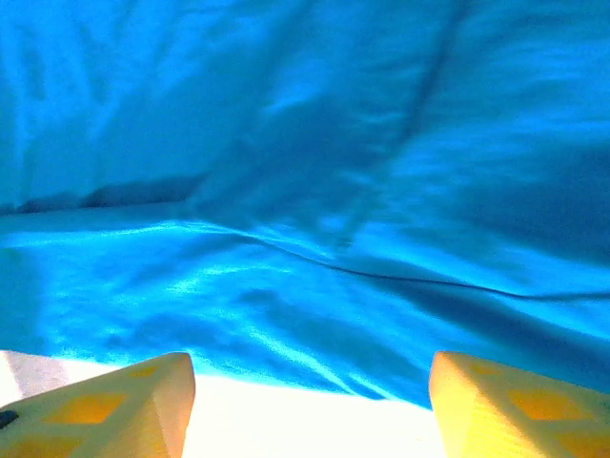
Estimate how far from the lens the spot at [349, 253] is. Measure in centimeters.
15.2 centimeters.
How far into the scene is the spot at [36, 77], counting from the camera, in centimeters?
Roughly 21.9 centimeters from the viewpoint.
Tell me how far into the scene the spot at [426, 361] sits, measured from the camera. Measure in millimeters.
Estimated at 148 millimeters.
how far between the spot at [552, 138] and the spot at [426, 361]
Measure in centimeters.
Close to 9.2 centimeters.
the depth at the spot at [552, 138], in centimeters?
Looks like 10.9 centimeters.
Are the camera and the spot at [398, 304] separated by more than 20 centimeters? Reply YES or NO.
NO.
